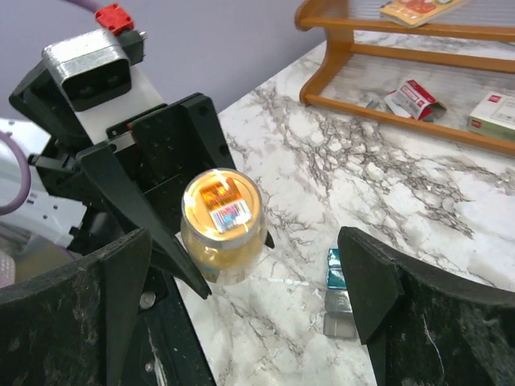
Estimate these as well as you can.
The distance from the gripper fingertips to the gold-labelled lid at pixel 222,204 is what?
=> That's about 0.7 inches.
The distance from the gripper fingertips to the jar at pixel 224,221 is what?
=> That's about 0.4 inches.
